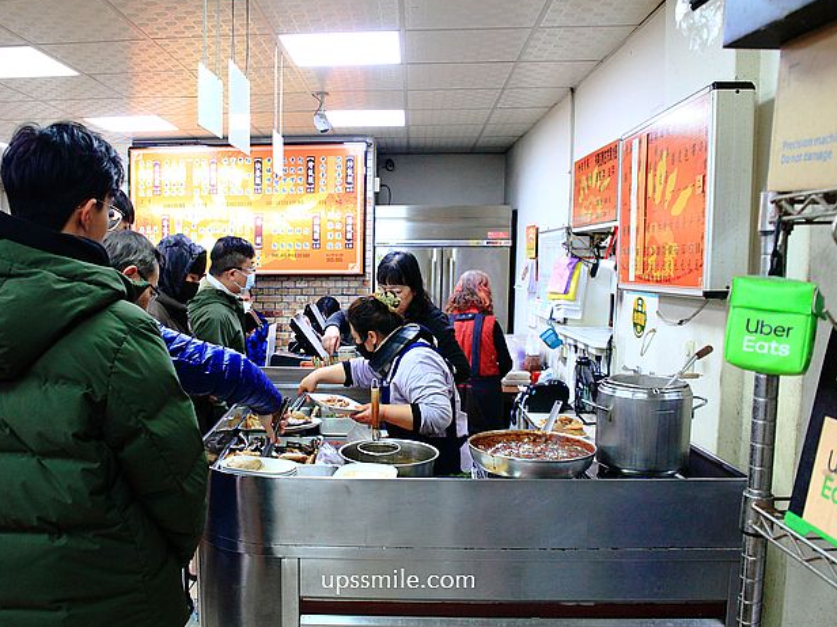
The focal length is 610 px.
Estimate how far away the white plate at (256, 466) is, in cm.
187.4
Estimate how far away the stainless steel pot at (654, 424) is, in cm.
175.8
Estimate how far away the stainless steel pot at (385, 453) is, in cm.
201.2
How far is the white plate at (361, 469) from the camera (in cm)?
181.7
